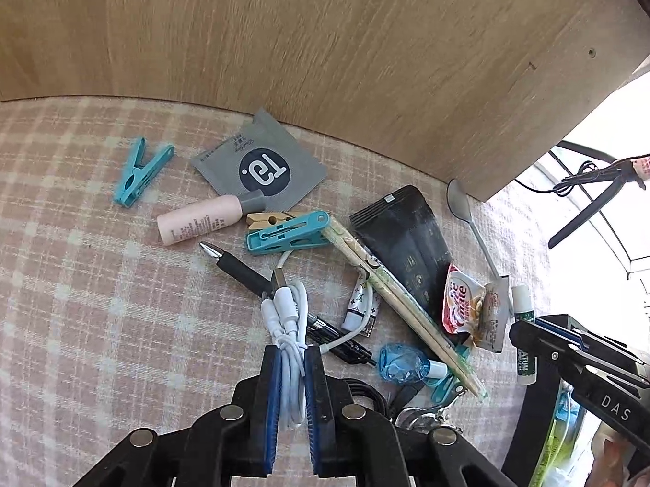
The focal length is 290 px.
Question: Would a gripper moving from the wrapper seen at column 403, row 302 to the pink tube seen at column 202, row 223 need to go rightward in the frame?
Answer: No

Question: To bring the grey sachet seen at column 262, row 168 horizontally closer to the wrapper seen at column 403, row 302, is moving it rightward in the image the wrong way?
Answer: No

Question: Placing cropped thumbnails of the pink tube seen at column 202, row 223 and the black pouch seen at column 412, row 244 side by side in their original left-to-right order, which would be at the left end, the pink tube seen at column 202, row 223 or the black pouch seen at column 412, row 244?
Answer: The pink tube

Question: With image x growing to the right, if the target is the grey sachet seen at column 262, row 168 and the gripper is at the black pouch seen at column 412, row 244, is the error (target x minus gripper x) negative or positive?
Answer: Negative

